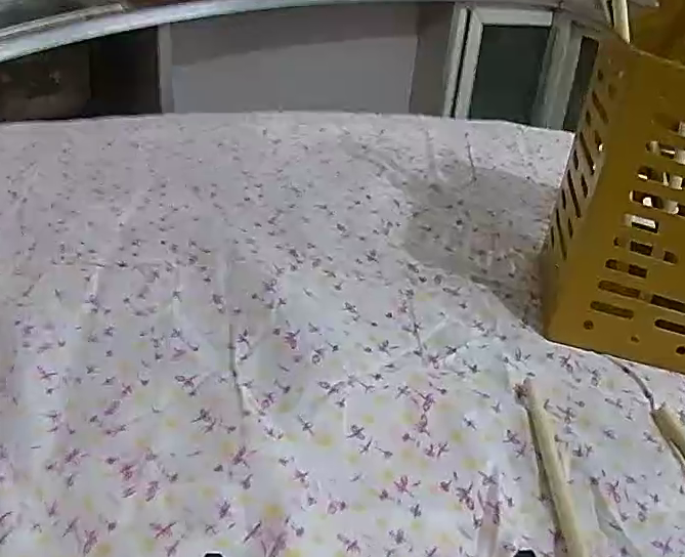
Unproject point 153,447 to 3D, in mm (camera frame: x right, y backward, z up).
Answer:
(-63, -195, -53)

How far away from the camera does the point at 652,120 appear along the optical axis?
0.672ft

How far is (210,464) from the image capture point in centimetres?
19.2

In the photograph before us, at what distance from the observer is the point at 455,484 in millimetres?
193

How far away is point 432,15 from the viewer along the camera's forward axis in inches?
46.62

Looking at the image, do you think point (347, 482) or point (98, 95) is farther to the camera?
point (98, 95)

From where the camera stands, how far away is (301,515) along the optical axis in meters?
0.179

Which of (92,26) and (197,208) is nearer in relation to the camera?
(197,208)

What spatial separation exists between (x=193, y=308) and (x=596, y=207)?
0.541ft

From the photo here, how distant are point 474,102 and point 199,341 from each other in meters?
1.222

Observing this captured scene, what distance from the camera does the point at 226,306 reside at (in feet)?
0.845

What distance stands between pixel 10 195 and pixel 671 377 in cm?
36.1

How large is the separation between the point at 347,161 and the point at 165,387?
0.688ft

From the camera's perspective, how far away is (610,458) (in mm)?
207

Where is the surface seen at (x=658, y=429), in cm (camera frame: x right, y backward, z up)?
(12.4, -22.1, -5.5)

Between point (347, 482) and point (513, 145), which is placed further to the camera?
point (513, 145)

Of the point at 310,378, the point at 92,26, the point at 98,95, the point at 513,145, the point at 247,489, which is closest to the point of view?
the point at 247,489

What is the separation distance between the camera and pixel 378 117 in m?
0.459

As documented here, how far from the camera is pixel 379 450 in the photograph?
203mm

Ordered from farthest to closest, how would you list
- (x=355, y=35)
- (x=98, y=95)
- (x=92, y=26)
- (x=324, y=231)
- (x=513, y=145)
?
(x=355, y=35) > (x=98, y=95) > (x=92, y=26) > (x=513, y=145) > (x=324, y=231)

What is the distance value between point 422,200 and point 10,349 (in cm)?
22.5

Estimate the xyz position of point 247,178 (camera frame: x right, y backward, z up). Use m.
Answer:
(-0.053, -0.355, 0.058)

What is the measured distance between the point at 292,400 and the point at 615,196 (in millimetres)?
143
